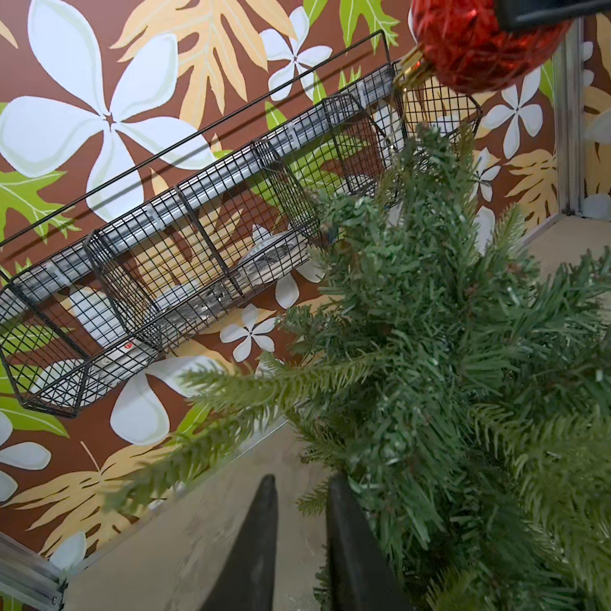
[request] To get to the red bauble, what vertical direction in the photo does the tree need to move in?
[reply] Up
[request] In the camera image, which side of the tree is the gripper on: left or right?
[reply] Left
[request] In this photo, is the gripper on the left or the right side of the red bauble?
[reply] Left
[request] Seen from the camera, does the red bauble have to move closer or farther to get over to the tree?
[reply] Farther
